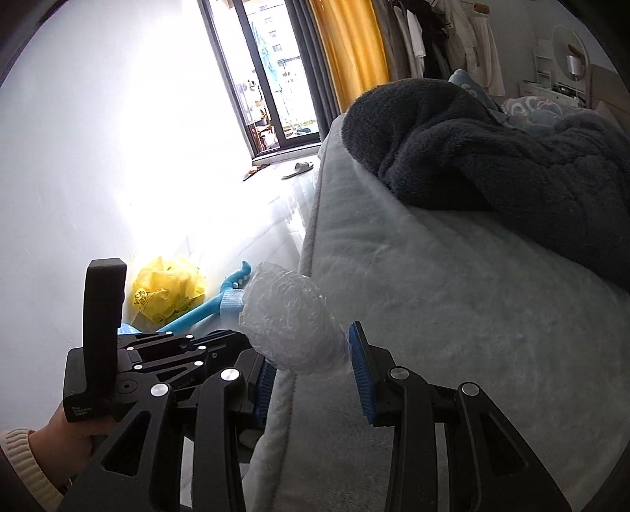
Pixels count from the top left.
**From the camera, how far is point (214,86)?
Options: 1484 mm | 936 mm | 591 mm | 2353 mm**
1484 mm

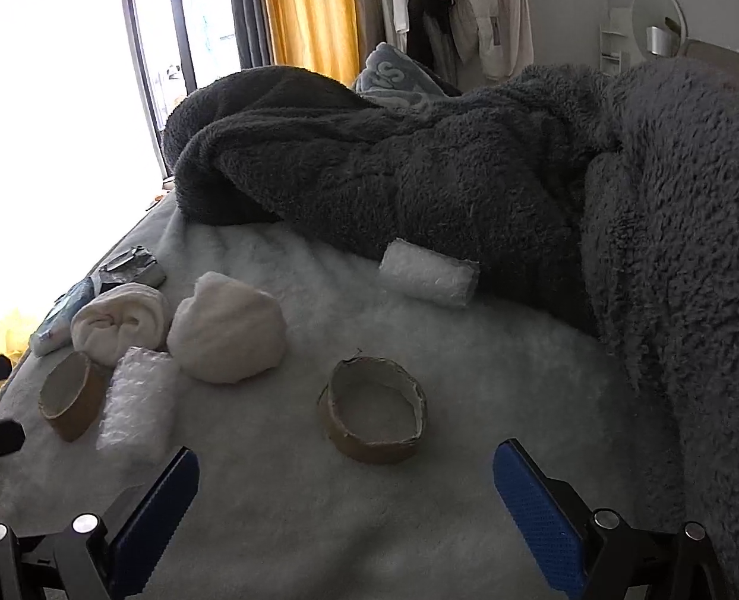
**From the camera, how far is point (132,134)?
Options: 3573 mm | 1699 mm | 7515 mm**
1699 mm

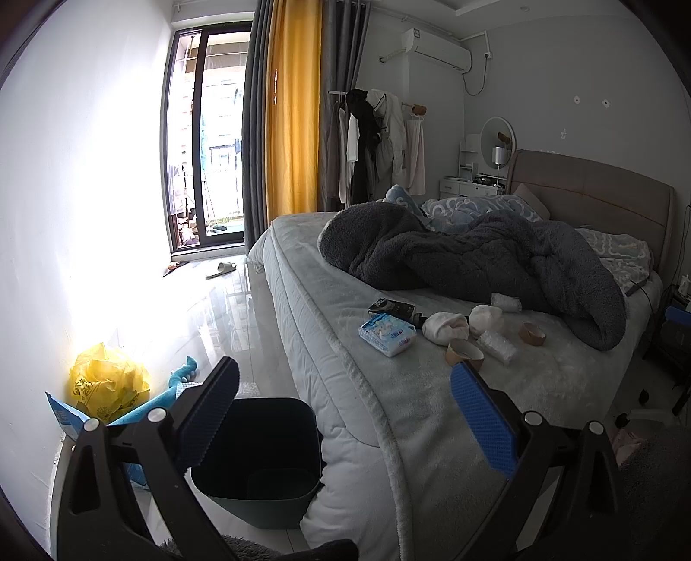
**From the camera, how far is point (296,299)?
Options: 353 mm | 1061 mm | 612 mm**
612 mm

